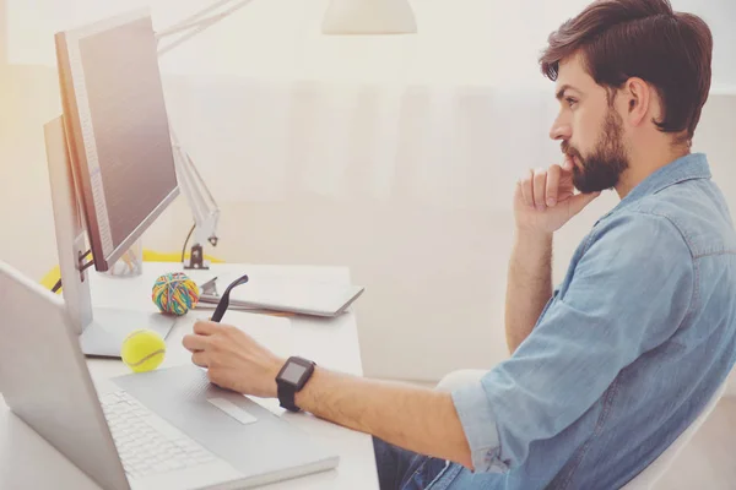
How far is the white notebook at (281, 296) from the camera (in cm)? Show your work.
Opposite edges: (204, 291), (351, 304)
Actual size ≈ 26.5 cm
Size in the image = √((351 - 204)² + (304 - 291)²) = 148 px
Focal length ≈ 920 px
Depth = focal length · actual size / size in the image = 920 · 26.5 / 148 = 164.7 cm
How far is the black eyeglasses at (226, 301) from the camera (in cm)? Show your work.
Opposite edges: (243, 275), (212, 321)
Actual size ≈ 8.2 cm
Size in the image = √((243 - 212)² + (321 - 275)²) = 55 px
Depth = focal length · actual size / size in the image = 920 · 8.2 / 55 = 137.2 cm
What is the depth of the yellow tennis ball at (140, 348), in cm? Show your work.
Opposite edges: (120, 351), (165, 351)
Actual size ≈ 6.2 cm
Size in the image = 165 - 120 = 45 px
Depth = focal length · actual size / size in the image = 920 · 6.2 / 45 = 126.8 cm
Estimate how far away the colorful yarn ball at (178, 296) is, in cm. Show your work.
Opposite edges: (151, 294), (199, 294)
Actual size ≈ 8.0 cm
Size in the image = 199 - 151 = 48 px
Depth = focal length · actual size / size in the image = 920 · 8.0 / 48 = 153.3 cm
